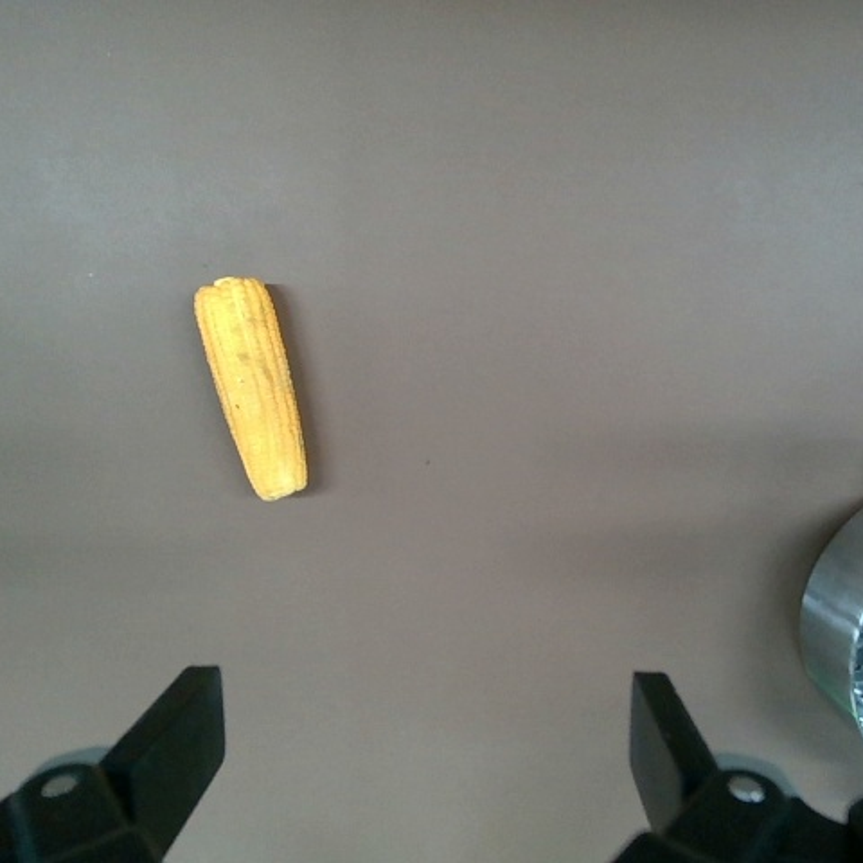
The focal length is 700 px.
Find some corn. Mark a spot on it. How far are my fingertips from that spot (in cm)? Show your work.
Where the fingertips would meet: pixel (433, 687), depth ≈ 16.4 cm
Corn: pixel (236, 319), depth ≈ 45.9 cm
Forward = object depth - fingertip depth = 45.9 - 16.4 = 29.5 cm
Right of the fingertips ≈ -15.0 cm
Down from the fingertips ≈ -13.6 cm
Total distance = sqrt(forward^2 + right^2 + down^2) = sqrt(29.5^2 + (-15.0)^2 + (-13.6)^2) = 35.8 cm
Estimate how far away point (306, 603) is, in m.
0.549
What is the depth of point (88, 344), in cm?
50.3
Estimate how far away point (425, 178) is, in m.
0.489
